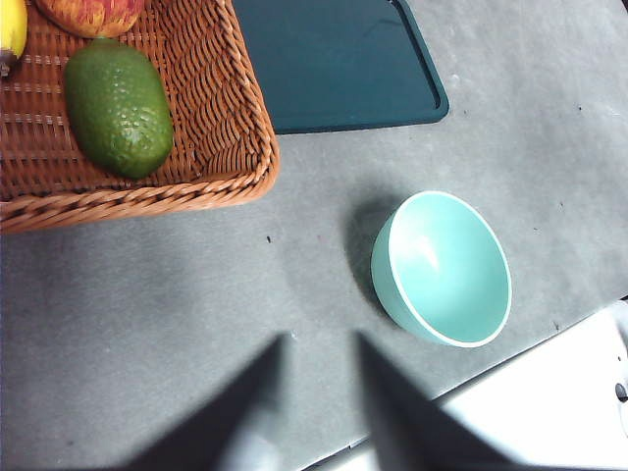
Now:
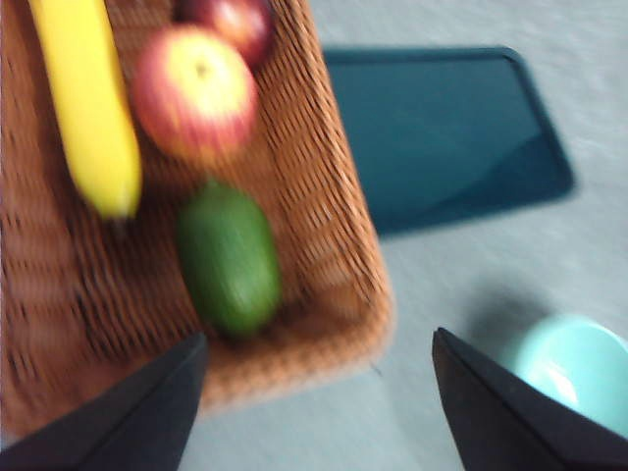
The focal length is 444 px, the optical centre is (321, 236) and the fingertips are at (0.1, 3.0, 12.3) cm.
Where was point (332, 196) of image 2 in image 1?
[223, 67]
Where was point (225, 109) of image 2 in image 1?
out of view
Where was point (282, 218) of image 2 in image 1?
[175, 96]
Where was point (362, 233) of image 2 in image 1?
[253, 96]
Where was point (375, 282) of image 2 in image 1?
[262, 135]
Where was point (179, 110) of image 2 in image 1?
out of view
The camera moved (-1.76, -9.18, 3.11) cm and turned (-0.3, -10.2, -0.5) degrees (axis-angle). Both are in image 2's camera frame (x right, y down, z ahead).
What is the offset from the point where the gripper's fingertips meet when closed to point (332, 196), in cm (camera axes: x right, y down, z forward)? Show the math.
In image 1: (223, 67)
Lens distortion: small
Corrected for the turn = (223, 67) rotated by (0.3, 10.2, 0.5) degrees = (305, 68)
Shift in y = 68 − 196 = -128 px
Pixels from centre = 68 − 236 = -168 px
Depth = (focal length × move down − pixels from centre × move ahead) / shift = (444 × (-9.18) − (-168) × 3.11) / (-128) = (-4075.92 − (-522.48)) / (-128) = -3553.44 / (-128) = 27.8 cm
Right of the camera = (x − centre x) × depth / focal length = (332 − 321) × 27.8 / 444 = 0.7 cm
Down from the camera = (y − centre y) × depth / focal length = (196 − 236) × 27.8 / 444 = -2.5 cm
From the fingertips = (right, down, depth) − fingertips = (0.7, -2.5, 27.8) − (0.1, 3.0, 12.3) = (0.6, -5.5, 15.5) cm
Between the fingers? no
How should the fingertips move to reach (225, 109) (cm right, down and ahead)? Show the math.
In image 1: out of view, so can't triangulate
Estimated depth ≈ 24.7 cm
Right of the camera = (x − centre x) × depth / focal length = (225 − 321) × 24.7 / 444 = -5.3 cm
Down from the camera = (y − centre y) × depth / focal length = (109 − 236) × 24.7 / 444 = -7.1 cm
From the fingertips = (right, down, depth) − fingertips = (-5.3, -7.1, 24.7) − (0.1, 3.0, 12.3) = (-5.4, -10.1, 12.4) cm
Between the fingers? no
